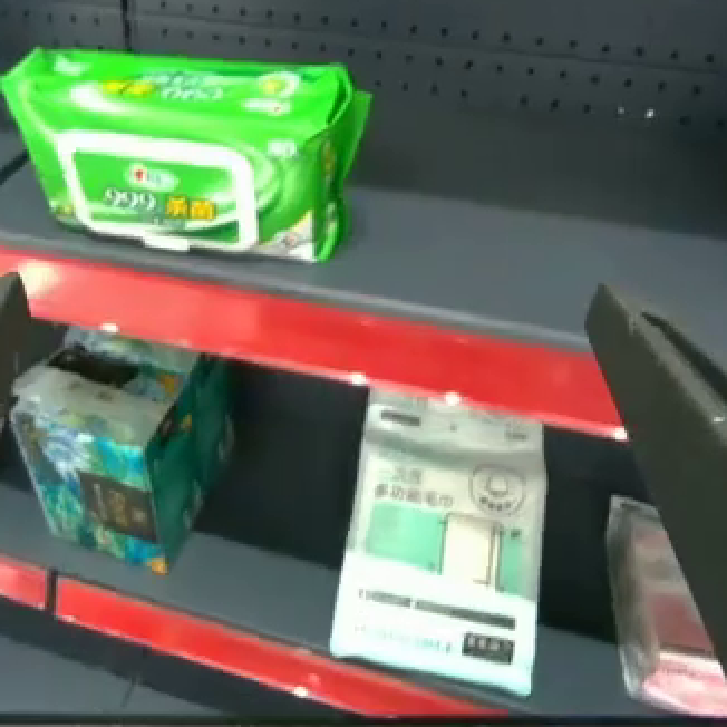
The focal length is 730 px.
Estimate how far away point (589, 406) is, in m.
0.373
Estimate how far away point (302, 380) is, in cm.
78.0
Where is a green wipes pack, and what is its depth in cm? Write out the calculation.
Pixel: (181, 148)
Edges: (26, 145), (351, 165)
Span in pixels = sqrt((351 - 26)^2 + (165 - 145)^2) = 326 px
Real span: about 18.2 cm
Depth = focal length * real span / span in pixels = 730 * 18.2 / 326 = 40.8 cm
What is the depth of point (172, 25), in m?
0.636
